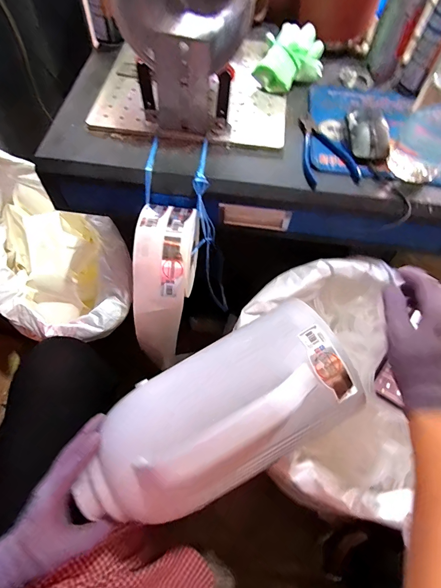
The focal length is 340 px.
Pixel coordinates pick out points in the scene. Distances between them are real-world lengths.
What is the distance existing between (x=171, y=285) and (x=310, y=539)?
672mm

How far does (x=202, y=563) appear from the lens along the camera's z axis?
53.2cm

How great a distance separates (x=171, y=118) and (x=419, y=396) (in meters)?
0.475

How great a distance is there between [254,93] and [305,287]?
1.099 ft

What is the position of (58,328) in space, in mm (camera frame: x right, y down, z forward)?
(-317, 67, 673)

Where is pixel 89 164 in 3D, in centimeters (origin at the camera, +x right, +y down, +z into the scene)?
(-18.3, -18.1, 48.1)

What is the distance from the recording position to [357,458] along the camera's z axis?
20.03 inches

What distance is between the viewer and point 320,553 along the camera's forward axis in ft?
2.399

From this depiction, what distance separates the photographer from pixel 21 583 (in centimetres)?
36.0

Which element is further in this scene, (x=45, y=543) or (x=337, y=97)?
(x=337, y=97)

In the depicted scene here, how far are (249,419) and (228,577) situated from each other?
69.4cm

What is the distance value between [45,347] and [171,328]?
0.645 feet

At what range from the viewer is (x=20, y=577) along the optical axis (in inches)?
14.06

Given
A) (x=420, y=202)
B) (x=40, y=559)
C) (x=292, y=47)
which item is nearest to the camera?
(x=40, y=559)

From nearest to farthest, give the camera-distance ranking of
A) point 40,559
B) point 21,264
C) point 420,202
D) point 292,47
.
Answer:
point 40,559, point 420,202, point 292,47, point 21,264

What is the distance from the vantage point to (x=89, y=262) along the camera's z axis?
2.408ft

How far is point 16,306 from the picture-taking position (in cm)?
67.6

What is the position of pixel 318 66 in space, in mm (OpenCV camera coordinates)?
(165, -382, 579)

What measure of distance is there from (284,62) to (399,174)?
0.257m

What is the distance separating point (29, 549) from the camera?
1.196ft

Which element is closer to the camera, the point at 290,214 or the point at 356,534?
the point at 290,214

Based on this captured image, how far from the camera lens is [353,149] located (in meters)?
0.497

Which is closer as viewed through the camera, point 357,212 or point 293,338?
point 293,338
